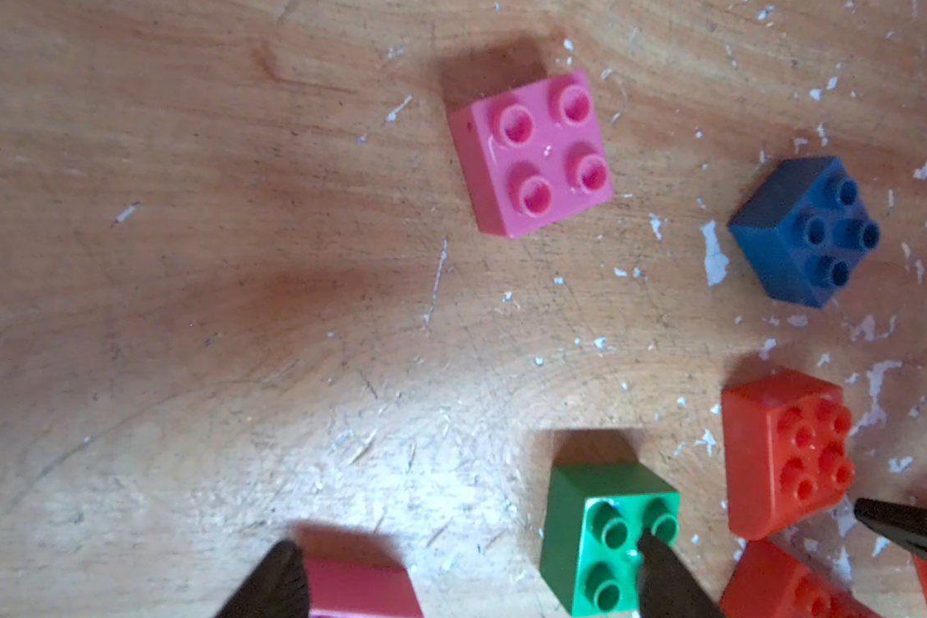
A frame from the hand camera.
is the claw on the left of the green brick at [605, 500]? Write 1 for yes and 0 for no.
1
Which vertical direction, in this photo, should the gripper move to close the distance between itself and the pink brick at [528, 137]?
up
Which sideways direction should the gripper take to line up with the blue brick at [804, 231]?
right
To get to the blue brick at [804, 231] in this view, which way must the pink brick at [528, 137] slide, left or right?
right
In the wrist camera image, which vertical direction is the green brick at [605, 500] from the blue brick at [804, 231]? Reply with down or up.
down
